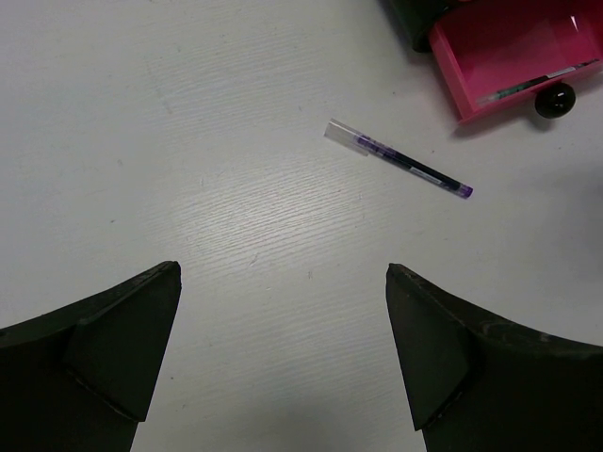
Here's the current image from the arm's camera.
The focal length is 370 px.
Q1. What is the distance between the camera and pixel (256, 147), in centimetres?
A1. 33.1

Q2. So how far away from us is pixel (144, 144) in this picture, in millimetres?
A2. 325

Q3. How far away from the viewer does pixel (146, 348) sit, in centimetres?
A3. 11.7

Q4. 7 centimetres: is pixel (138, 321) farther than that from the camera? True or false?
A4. True.

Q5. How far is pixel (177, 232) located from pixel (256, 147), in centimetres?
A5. 10.1

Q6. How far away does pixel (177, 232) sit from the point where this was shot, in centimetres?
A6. 31.3

